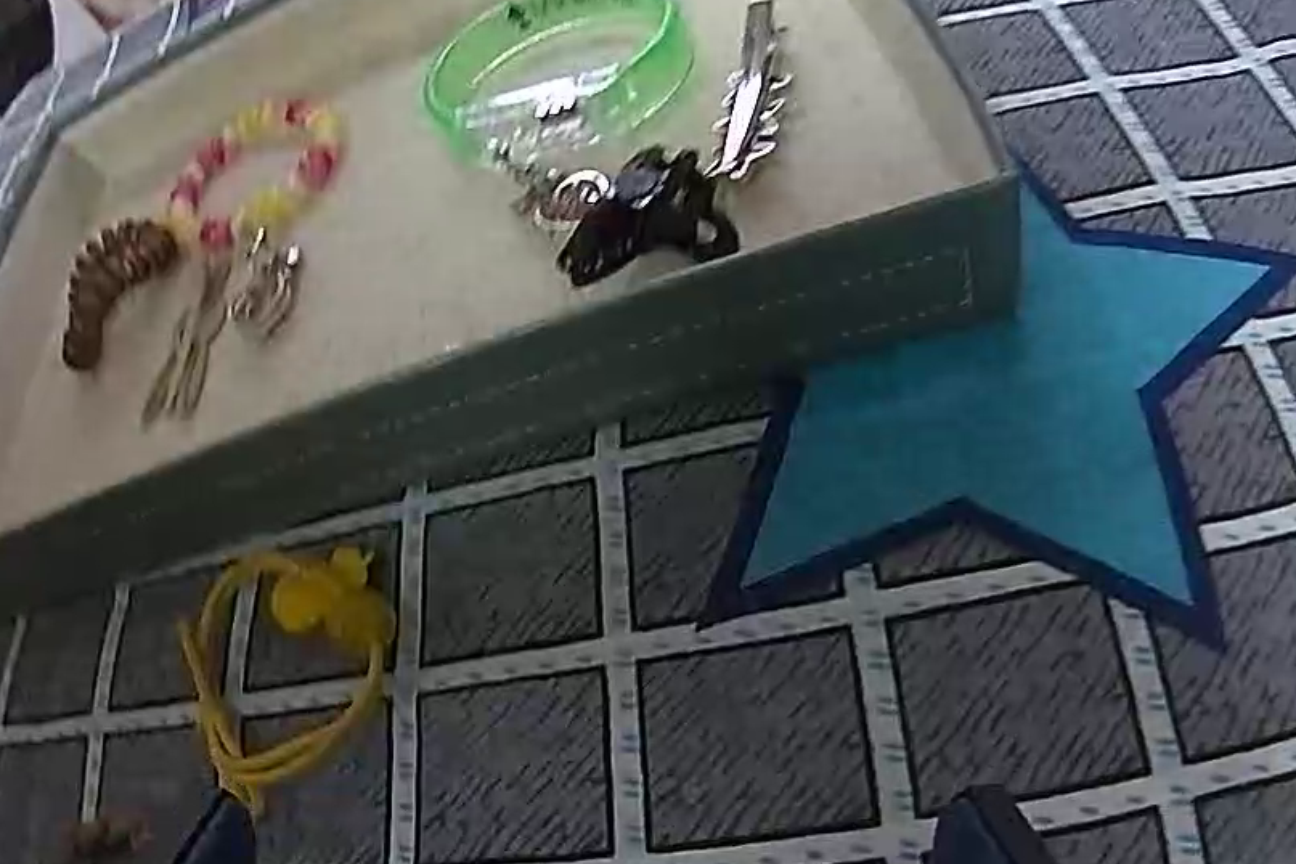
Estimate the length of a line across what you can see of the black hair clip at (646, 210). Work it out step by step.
Actual size ~ 3.1 cm
Edge pixels: (573, 225), (715, 196)
Apparent size = sqrt((715 - 573)**2 + (225 - 196)**2) = 145 px
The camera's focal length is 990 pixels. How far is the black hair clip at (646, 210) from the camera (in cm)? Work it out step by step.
Distance from the camera = focal length * actual size / apparent size = 990 * 3.1 / 145 = 21.2 cm
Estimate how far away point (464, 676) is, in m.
0.183
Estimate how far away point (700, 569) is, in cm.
17.6
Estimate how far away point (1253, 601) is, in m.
0.135
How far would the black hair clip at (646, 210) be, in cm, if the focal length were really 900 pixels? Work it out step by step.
Distance from the camera = focal length * actual size / apparent size = 900 * 3.1 / 145 = 19.2 cm
